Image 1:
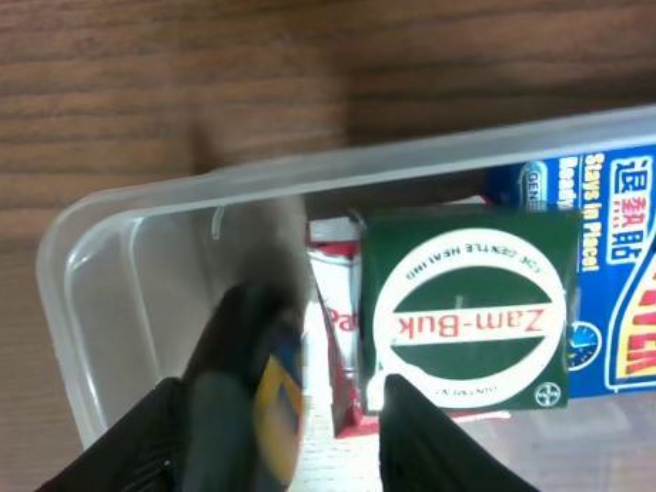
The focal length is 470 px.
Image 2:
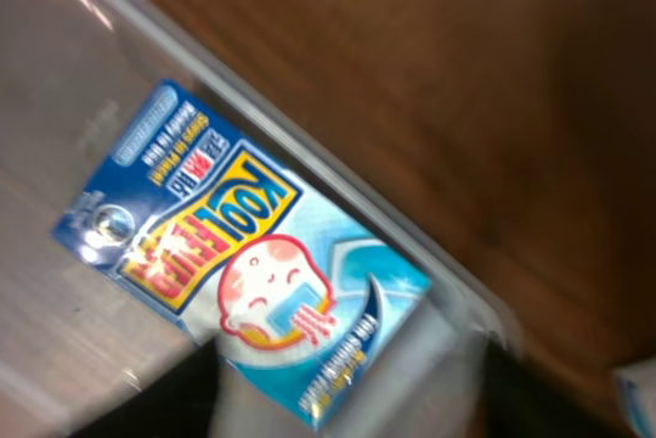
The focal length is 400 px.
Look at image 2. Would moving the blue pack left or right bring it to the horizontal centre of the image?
Right.
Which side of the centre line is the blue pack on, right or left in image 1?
Right.
